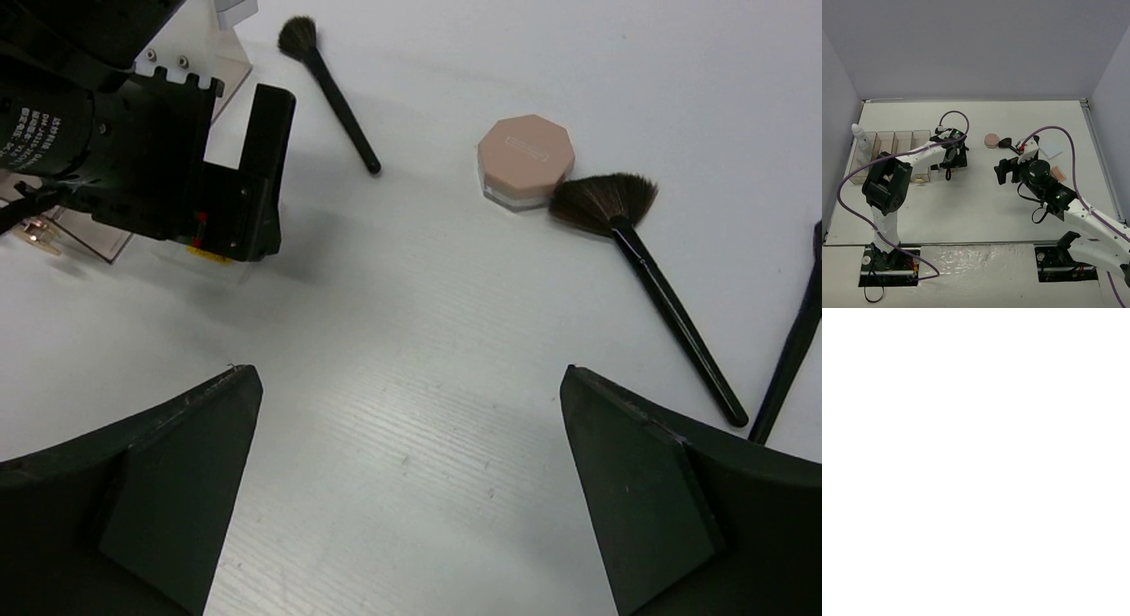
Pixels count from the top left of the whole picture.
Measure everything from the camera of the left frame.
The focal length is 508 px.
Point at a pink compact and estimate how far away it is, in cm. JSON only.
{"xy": [527, 156], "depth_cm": 34.8}
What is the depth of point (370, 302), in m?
0.349
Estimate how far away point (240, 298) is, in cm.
36.4
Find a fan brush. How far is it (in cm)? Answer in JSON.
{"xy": [656, 282], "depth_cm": 31.8}
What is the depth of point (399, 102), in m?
0.420
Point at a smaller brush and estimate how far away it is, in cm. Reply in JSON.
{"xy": [336, 99], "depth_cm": 41.6}
